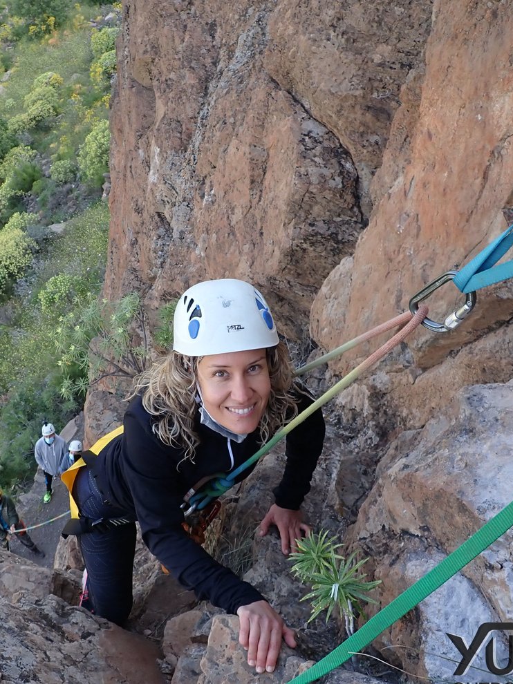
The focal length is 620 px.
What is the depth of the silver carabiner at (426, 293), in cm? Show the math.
Opposite edges: (410, 312), (456, 270)
Physical size ≈ 23.1 cm
Size in pixels = √((456 − 410)² + (312 − 270)²) = 62 px
Depth = focal length × physical size / size in pixels = 620 × 23.1 / 62 = 231.0 cm
